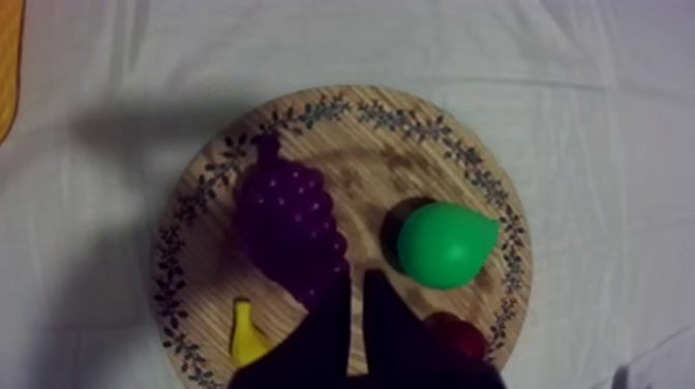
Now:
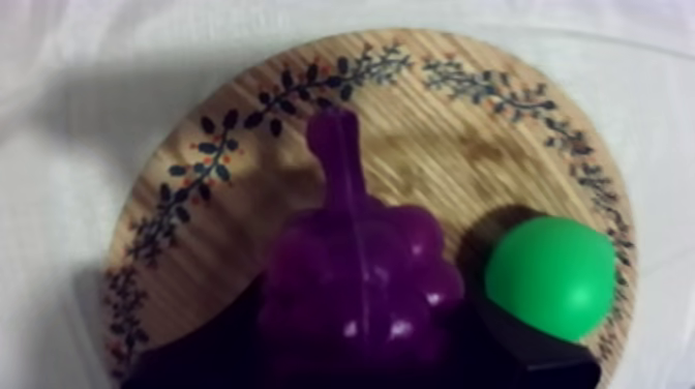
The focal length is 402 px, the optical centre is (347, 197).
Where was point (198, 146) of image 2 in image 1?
[222, 153]
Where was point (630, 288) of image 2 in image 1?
[526, 264]
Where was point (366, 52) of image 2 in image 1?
[322, 100]
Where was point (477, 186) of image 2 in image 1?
[394, 183]
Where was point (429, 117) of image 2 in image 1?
[361, 139]
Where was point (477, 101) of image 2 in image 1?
[393, 129]
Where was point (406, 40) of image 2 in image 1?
[348, 92]
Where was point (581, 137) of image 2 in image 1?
[473, 151]
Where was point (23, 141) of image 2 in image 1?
[105, 145]
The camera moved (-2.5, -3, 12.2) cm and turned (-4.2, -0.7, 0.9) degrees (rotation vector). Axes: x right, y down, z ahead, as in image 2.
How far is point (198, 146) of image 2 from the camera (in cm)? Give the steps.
In image 1: (222, 153)
Lens distortion: too large to triangulate
Depth by eye ≈ 16.5 cm
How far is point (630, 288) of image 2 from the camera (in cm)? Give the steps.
In image 1: (526, 264)
Lens distortion: too large to triangulate
Depth by eye ≈ 22.2 cm
